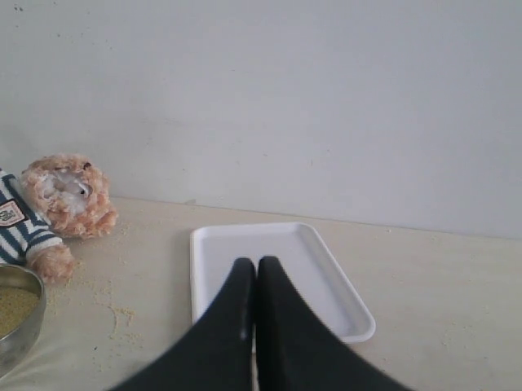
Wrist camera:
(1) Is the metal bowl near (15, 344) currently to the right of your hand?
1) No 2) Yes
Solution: 1)
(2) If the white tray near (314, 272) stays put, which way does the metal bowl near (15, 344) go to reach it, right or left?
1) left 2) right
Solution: 2)
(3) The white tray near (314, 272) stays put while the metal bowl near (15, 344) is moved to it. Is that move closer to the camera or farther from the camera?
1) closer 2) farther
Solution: 2)
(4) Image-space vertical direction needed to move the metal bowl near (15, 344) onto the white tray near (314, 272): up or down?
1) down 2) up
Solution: 2)
